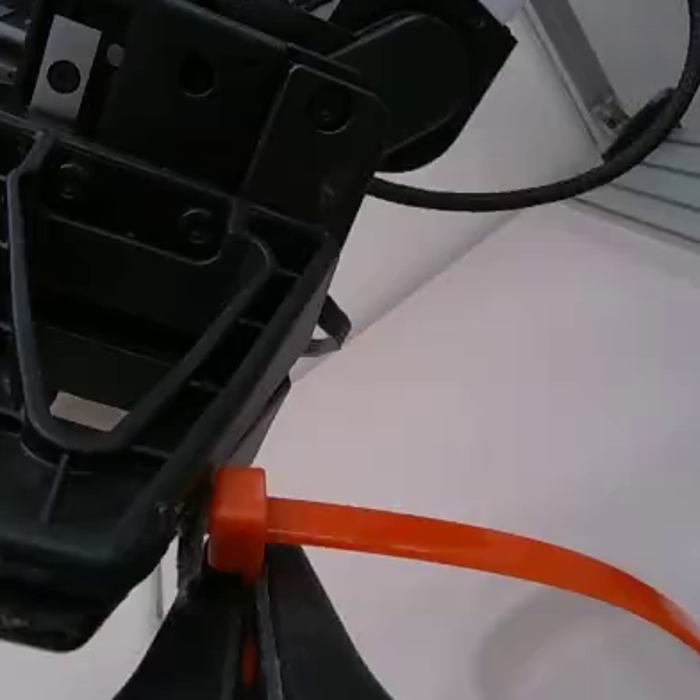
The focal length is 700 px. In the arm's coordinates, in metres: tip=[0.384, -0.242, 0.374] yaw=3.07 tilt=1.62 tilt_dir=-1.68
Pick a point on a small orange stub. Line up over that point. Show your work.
Small orange stub: at (238, 515)
Spot straight below the gripper: (251, 559)
Error right in the picture ≈ 0.010 m
Error up in the picture ≈ -0.011 m, after correcting for the viewing angle (in raw pixels, the point is above the landing spot)
Picture right, in the arm's axes = (cos(yaw), sin(yaw)) = (cos(3.07), sin(3.07)) = (-0.997, 0.072)
Picture up, in the arm's axes = (-sin(yaw), cos(yaw)) = (-0.072, -0.997)
Move = error right × picture right + error up × picture up = 0.010 × (-0.997, 0.072) + (-0.011) × (-0.072, -0.997) = (-0.009, 0.012) m
Goal = tip + move = (0.384, -0.242) + (-0.009, 0.012) = (0.375, -0.230) m
Distance to move = √((-0.009)² + 0.012²) = 0.015 m
Lined up to begin with (within 0.02 m)? 0.015 < 0.02, so yes
